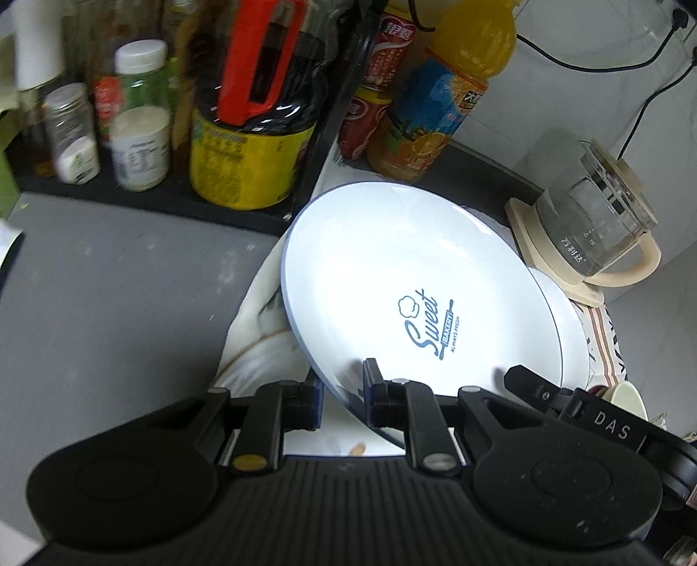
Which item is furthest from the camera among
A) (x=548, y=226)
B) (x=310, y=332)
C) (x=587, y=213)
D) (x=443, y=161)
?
(x=443, y=161)

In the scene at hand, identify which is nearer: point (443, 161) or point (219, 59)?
point (219, 59)

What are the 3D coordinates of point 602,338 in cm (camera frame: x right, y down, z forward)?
(45.9, 8.2, 43.8)

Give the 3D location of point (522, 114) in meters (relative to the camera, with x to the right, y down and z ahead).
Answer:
(0.265, -0.264, 0.377)

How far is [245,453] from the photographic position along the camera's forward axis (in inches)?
2.48

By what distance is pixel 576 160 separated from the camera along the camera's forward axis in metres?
0.348

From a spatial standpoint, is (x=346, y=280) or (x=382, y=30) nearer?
(x=346, y=280)

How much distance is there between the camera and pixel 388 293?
0.210 m

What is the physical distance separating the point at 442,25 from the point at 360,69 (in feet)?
0.599

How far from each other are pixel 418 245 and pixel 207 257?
0.173m

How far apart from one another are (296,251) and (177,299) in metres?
0.123

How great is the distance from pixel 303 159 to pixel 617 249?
42.9cm

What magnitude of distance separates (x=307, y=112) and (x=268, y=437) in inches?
8.40

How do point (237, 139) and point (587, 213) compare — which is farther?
point (587, 213)

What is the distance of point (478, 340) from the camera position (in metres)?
0.216

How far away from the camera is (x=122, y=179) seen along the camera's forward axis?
0.235 metres

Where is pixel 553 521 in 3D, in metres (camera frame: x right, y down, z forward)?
(0.036, 0.040, 0.037)

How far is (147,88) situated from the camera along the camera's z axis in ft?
0.605

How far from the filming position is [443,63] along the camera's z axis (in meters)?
0.258

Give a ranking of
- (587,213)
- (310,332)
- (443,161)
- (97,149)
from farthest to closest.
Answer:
(443,161)
(587,213)
(97,149)
(310,332)

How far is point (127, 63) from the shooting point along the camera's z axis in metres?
0.152

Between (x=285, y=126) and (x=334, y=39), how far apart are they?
0.240 ft

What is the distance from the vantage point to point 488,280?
23.9 centimetres
